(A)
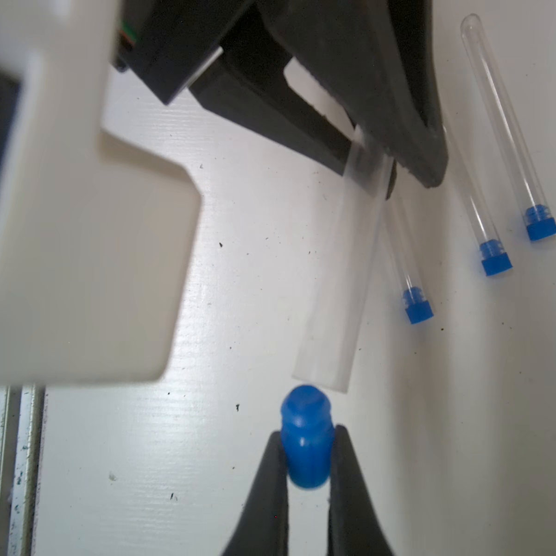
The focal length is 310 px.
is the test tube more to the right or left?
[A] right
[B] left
[A] right
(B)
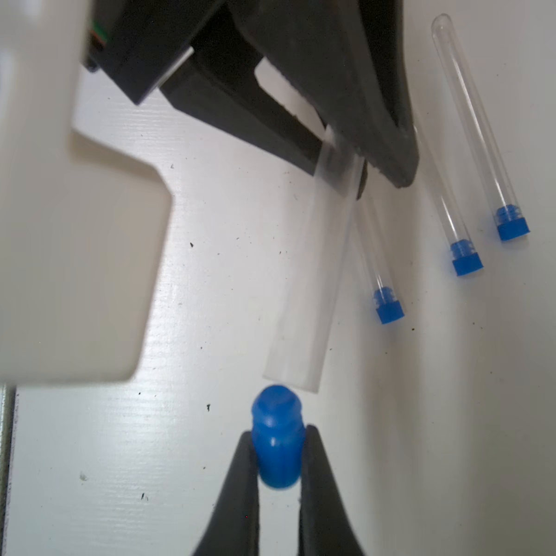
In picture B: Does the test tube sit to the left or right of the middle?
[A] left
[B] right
[B] right
